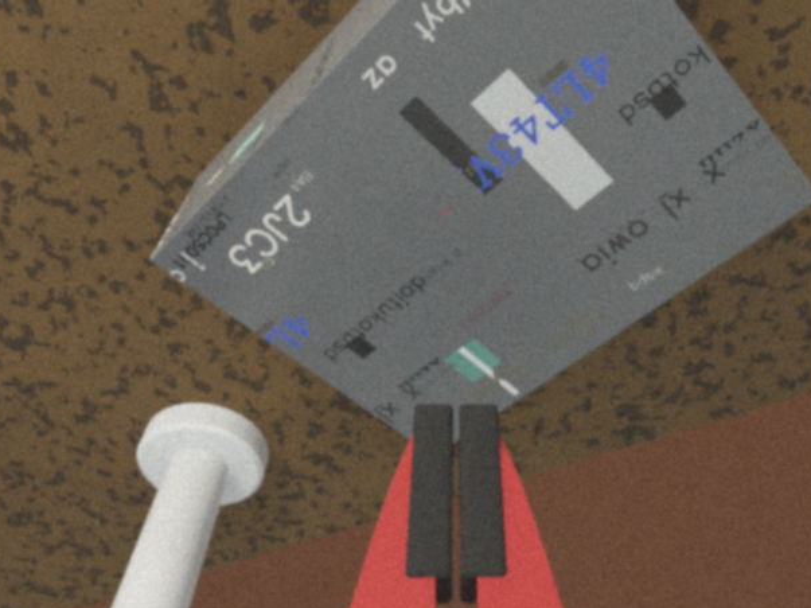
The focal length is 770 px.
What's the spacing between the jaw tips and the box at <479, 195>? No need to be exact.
roughly 23 cm
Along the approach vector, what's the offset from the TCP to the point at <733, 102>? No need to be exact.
21 cm in the pointing direction.
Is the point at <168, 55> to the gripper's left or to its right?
Looks like left.
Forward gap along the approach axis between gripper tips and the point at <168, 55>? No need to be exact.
Around 31 cm to go.
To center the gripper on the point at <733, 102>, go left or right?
Should be right.
